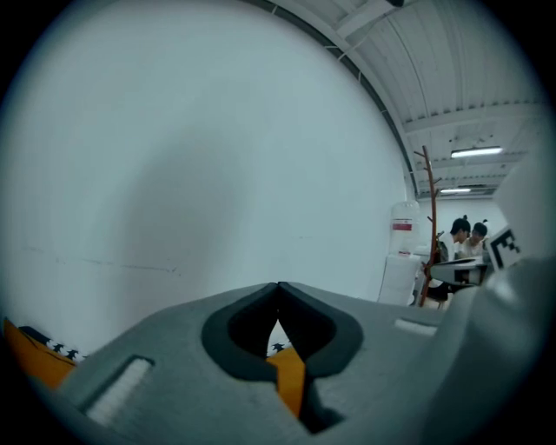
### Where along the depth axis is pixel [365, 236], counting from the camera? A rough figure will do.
64 cm

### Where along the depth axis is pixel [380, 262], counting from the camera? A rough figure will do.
83 cm

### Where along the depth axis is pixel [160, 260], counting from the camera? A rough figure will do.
20 cm

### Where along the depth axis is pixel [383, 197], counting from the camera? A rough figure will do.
84 cm

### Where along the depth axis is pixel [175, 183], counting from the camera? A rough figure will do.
22 cm

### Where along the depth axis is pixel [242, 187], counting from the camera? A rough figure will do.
29 cm

